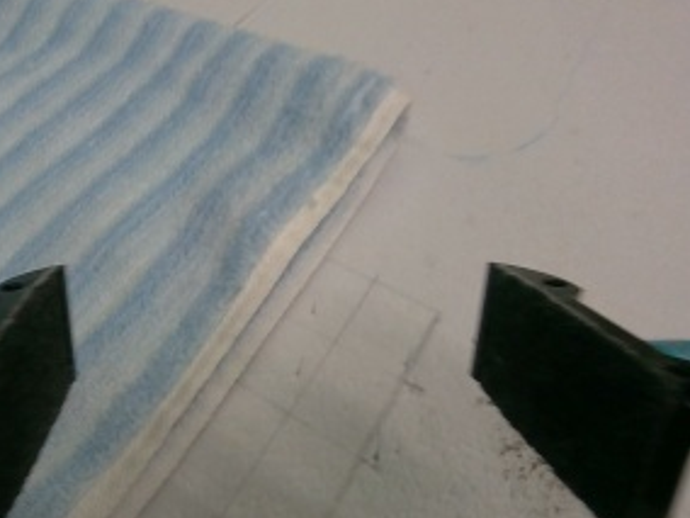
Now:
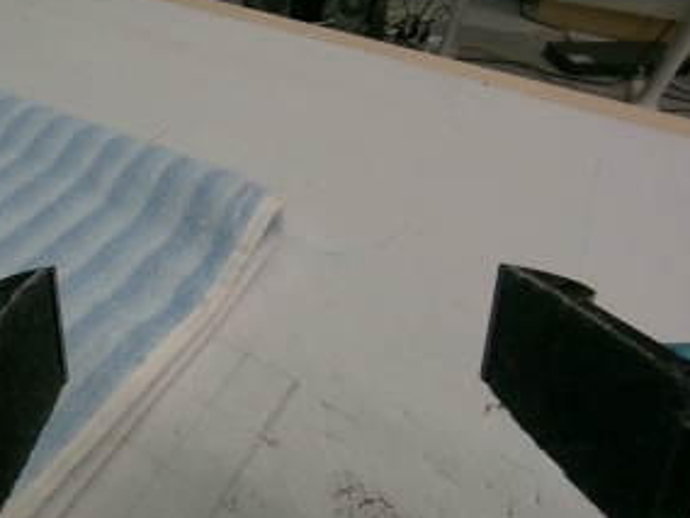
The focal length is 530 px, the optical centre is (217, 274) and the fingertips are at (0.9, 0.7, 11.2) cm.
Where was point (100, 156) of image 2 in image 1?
[178, 46]
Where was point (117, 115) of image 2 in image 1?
out of view
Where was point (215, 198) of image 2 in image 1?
[326, 87]
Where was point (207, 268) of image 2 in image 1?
[315, 166]
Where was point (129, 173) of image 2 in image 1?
[214, 64]
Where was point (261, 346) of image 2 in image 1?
[390, 271]
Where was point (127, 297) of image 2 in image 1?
[219, 215]
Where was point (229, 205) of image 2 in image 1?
[346, 95]
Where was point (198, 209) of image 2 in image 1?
[303, 100]
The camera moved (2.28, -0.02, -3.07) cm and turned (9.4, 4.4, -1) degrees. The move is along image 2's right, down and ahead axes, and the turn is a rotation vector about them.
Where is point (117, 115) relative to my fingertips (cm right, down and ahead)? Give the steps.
Same point in image 1: out of view, so can't triangulate
Estimated depth ≈ 29.7 cm
Right of the camera = (x - centre x) * depth / focal length = (117 - 217) * 29.7 / 530 = -5.6 cm
Down from the camera = (y - centre y) * depth / focal length = (115 - 274) * 29.7 / 530 = -8.9 cm
Offset = (right, down, depth) - fingertips = (-5.6, -8.9, 29.7) - (0.9, 0.7, 11.2) = (-6.5, -9.6, 18.5) cm
If I closed now, would that point be between the fingertips? no
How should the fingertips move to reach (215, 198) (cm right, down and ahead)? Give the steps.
Same point in image 1: (326, 87)
Lens distortion: small
Without the rotation = (326, 87) rotated by (-9.4, -4.4, 1) degrees = (283, 183)
Parallax in x = 283 - 215 = 68 px
Pixels from centre = 283 - 217 = 66 px
Depth = (focal length * move right - pixels from centre * move ahead) / parallax = (530 * 2.28 - 66 * (-3.07)) / 68 = (1208.4 - (-202.62)) / 68 = 1411.02 / 68 = 20.8 cm
Right of the camera = (x - centre x) * depth / focal length = (215 - 217) * 20.8 / 530 = -0.1 cm
Down from the camera = (y - centre y) * depth / focal length = (198 - 274) * 20.8 / 530 = -3.0 cm
Offset = (right, down, depth) - fingertips = (-0.1, -3.0, 20.8) - (0.9, 0.7, 11.2) = (-1.0, -3.7, 9.6) cm
If I closed now, would that point be between the fingertips? no
